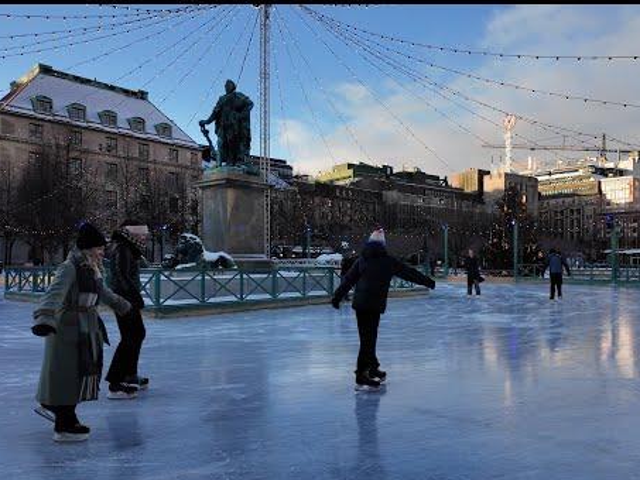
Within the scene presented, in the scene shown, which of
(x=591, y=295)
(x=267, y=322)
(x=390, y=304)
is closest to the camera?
(x=267, y=322)

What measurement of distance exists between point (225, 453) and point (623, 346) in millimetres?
7141

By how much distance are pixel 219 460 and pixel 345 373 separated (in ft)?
10.4

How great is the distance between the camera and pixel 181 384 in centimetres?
646

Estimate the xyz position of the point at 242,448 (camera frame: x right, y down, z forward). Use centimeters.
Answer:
(-55, 147, 419)

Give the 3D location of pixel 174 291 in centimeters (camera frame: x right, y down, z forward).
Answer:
(-358, 128, 1486)

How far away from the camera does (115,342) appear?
9825mm

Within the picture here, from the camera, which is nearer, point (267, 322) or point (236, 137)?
point (267, 322)

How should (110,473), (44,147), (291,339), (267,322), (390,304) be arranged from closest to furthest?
(110,473) < (291,339) < (267,322) < (390,304) < (44,147)

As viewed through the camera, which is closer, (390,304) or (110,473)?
(110,473)

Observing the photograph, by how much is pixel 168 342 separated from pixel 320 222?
59.2 m

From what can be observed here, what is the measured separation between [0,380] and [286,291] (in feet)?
34.1

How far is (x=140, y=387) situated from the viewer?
6.25 metres

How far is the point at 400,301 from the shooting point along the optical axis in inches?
746

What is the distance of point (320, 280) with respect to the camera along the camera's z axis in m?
17.8

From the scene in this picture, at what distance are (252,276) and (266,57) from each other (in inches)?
300

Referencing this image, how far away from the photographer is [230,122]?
732 inches

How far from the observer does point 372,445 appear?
165 inches

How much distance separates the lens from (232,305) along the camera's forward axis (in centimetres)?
1483

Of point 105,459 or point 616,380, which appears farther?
point 616,380

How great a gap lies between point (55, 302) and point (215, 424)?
1.56m

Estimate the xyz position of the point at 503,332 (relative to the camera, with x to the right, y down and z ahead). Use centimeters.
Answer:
(339, 171, 1070)

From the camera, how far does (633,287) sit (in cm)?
2850
